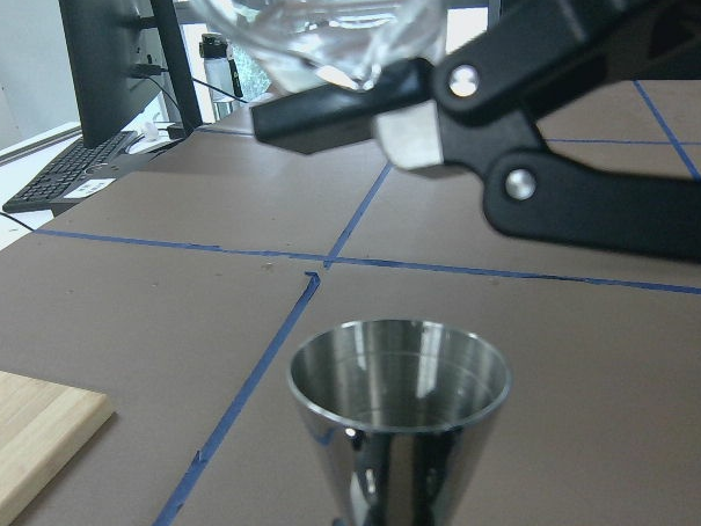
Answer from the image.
* **the surface at <231, 457> distance to camera:** 0.353 m
* **depth to the surface at <179, 72>:** 1.045 m
* **the surface at <112, 437> observed depth:** 0.375 m
* **the surface at <592, 369> z-depth:** 0.398 m
* **range to the surface at <162, 44>:** 1.018 m
* **the surface at <138, 411> camera range:** 0.395 m
* **camera-to-surface at <133, 377> distance:** 0.428 m
* **the surface at <112, 437> / the surface at <179, 72> distance:** 0.847 m
